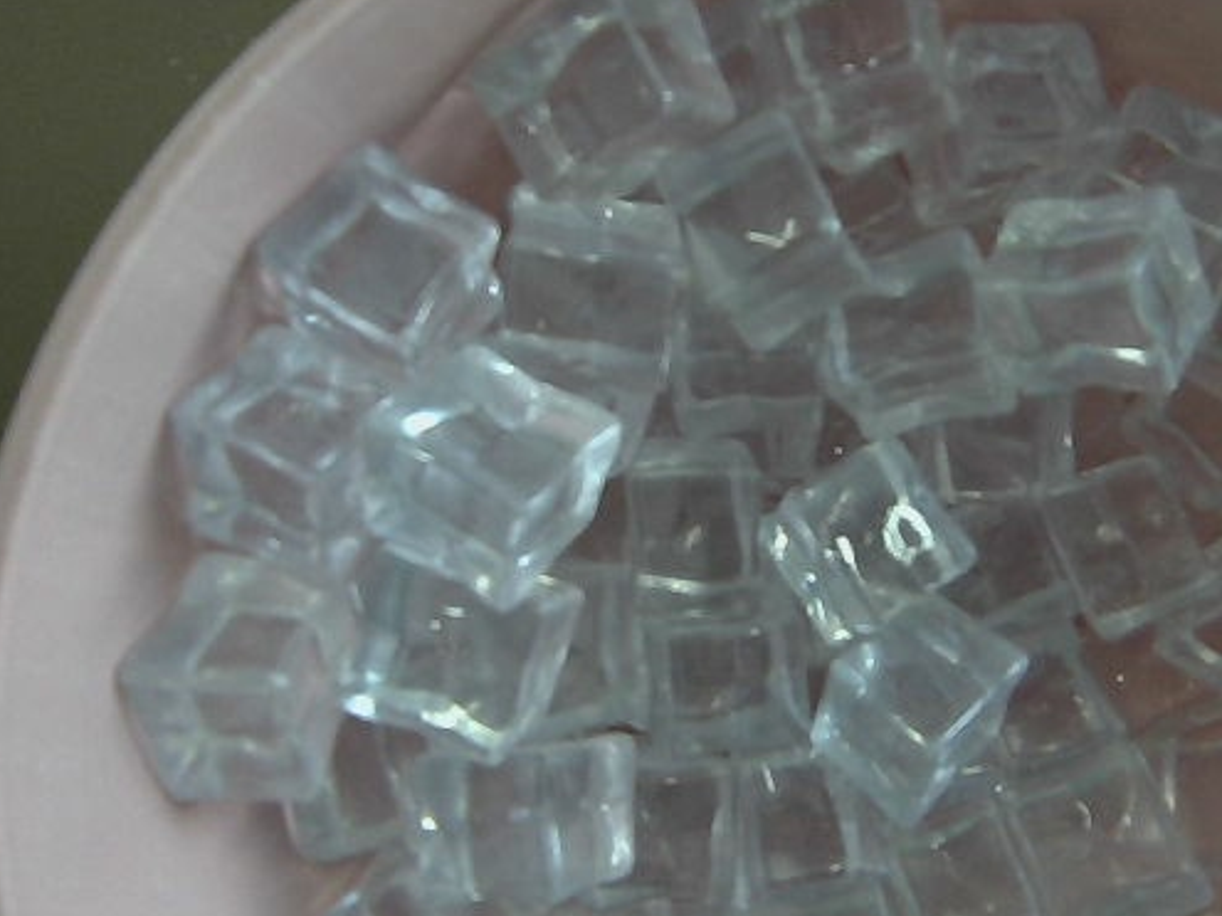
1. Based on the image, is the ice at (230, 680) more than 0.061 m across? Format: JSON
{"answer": false}
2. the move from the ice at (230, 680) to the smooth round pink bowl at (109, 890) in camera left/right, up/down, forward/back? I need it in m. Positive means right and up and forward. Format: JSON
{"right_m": -0.012, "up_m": -0.023, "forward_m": -0.005}
